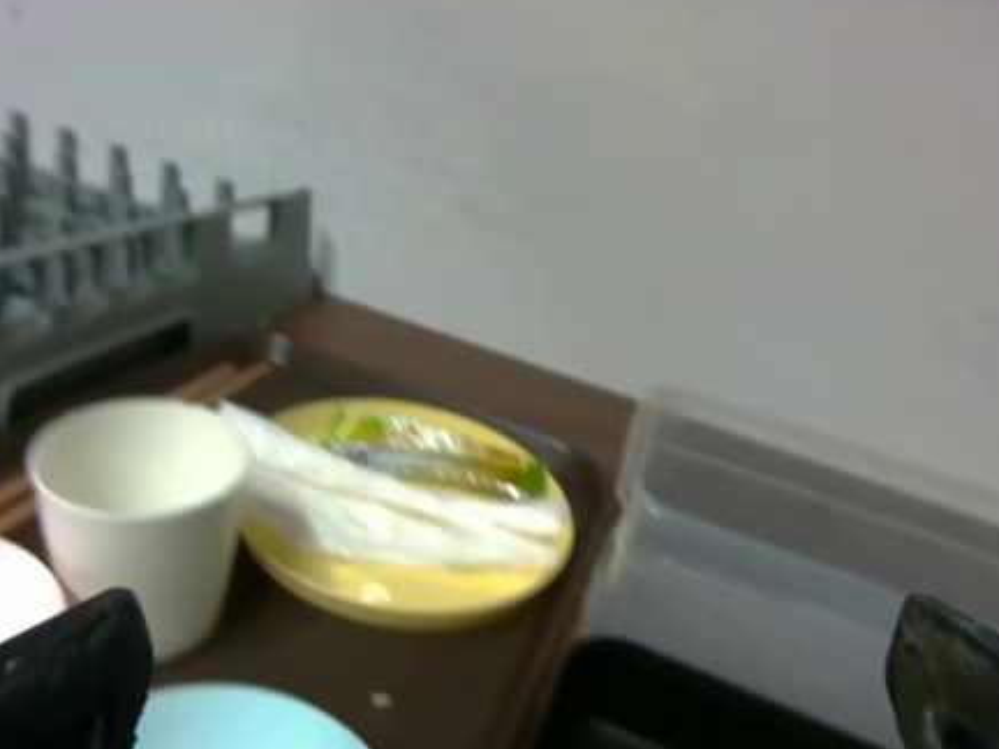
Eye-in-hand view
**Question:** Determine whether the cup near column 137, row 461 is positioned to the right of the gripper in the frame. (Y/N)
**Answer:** N

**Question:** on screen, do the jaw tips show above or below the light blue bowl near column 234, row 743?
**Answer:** The jaw tips appear above the light blue bowl near column 234, row 743 in the 2D image.

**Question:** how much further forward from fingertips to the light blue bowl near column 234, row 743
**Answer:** For the fingertips to be even with the light blue bowl near column 234, row 743, the arm must advance 10.0 centimeters.

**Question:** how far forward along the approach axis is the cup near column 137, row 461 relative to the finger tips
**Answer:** The forward offset of the cup near column 137, row 461 from the gripper's fingertips along the tool axis is 19.3 centimeters.

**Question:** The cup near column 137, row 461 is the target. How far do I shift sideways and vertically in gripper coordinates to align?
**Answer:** The alignment correction needed for the cup near column 137, row 461 in the gripper's frame is 15.3 centimeters to the left and 8.4 centimeters down.

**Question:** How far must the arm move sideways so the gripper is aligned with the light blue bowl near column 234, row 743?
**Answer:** To be in line with the light blue bowl near column 234, row 743, the fingertips should slide 9.0 centimeters to the left.

